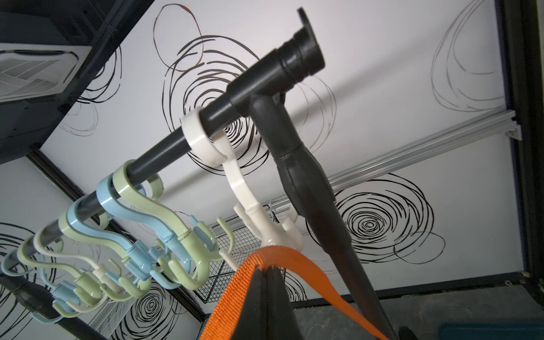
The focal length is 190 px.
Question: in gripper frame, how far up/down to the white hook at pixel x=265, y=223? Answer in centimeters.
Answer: 2.0 cm down

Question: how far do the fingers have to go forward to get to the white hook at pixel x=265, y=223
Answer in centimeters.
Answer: approx. 6.0 cm

